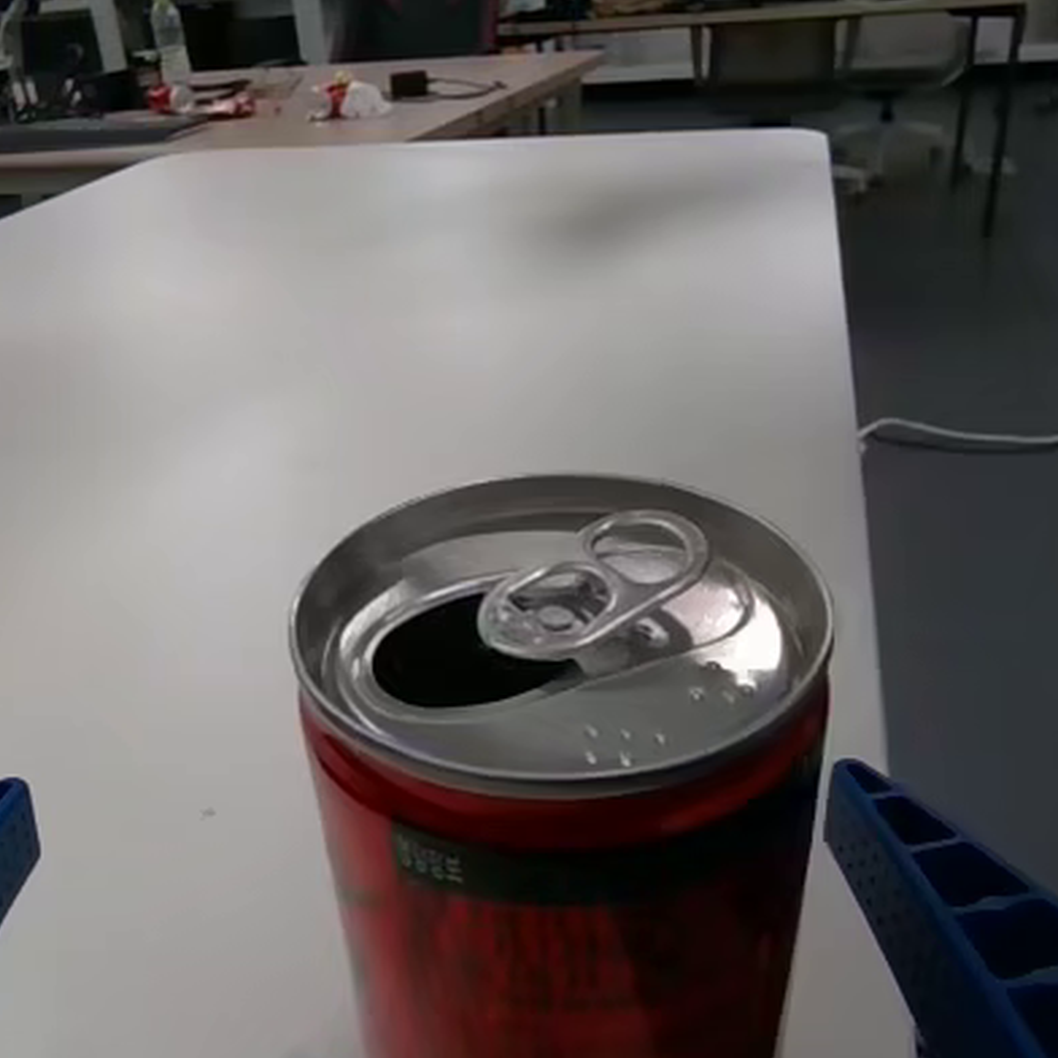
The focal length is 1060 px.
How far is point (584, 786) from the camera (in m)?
0.086
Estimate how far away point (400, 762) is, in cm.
9.0
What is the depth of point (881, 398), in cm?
246.0
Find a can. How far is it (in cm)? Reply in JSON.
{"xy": [568, 805], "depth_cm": 8.7}
